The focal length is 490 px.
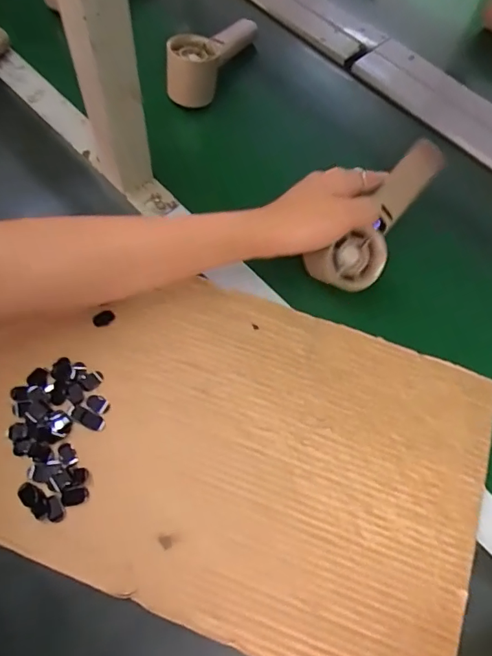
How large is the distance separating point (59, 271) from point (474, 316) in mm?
515

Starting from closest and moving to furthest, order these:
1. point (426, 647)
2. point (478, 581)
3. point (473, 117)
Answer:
point (426, 647) → point (478, 581) → point (473, 117)

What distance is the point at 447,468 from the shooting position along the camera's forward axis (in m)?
0.40

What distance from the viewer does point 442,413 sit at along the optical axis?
42.1cm

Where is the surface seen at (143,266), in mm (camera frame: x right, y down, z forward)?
(-83, -49, 395)

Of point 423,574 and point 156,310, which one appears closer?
point 423,574

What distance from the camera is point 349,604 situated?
0.36 meters

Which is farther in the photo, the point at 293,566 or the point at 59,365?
the point at 59,365

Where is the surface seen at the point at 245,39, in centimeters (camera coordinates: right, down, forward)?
(0.0, -36.4, 61.9)

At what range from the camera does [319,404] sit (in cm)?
42.1

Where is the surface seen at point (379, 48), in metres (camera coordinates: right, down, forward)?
(0.173, -0.363, 0.635)

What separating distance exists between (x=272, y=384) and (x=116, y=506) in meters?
0.16

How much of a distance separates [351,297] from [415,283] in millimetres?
83

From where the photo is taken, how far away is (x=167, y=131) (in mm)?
623

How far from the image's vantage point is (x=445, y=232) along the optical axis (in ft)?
2.04

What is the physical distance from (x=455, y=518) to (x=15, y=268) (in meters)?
0.38

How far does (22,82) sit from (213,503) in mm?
530

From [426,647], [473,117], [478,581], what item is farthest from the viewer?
[473,117]

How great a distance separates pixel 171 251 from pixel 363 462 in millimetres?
234

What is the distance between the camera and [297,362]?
0.44 metres

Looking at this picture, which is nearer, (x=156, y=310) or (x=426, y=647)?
(x=426, y=647)

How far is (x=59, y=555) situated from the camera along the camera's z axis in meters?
0.36

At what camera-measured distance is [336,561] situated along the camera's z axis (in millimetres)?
370
